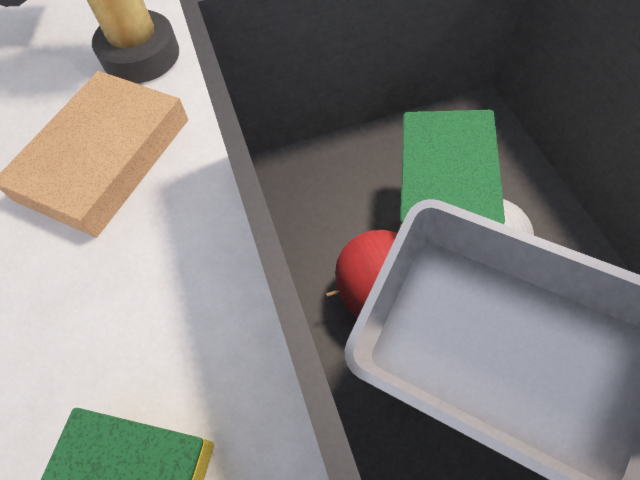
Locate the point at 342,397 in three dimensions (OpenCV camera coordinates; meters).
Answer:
(0.017, 0.119, 0.341)

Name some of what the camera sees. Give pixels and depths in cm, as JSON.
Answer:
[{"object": "sponge", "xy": [452, 162], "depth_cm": 33.2}]

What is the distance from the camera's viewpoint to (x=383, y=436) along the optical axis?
0.328 meters

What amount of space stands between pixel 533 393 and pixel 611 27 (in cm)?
26.5

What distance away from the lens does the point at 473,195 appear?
31.5cm

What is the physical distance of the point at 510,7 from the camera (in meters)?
0.403

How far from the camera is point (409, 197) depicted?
0.322 metres

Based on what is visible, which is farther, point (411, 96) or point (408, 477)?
point (411, 96)

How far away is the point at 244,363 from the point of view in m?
0.359

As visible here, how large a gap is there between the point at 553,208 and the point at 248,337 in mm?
295

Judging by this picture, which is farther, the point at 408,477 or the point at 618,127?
the point at 618,127

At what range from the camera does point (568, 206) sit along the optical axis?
41.3cm

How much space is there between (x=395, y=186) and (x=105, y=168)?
0.270 meters

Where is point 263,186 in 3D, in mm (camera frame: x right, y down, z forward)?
(-54, -52, 436)

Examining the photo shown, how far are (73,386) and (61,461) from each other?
0.070 meters

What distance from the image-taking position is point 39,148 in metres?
0.431

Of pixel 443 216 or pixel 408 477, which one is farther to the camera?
pixel 408 477

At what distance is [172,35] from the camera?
0.507 m
